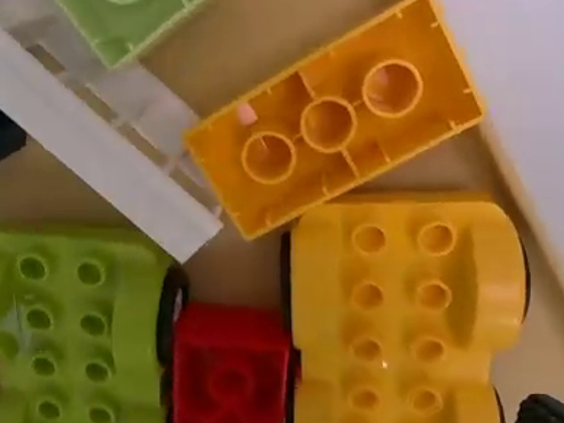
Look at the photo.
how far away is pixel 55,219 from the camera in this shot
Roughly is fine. 17 centimeters.
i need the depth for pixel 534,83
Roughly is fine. 16 centimeters.
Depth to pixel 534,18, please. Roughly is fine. 15 centimeters.
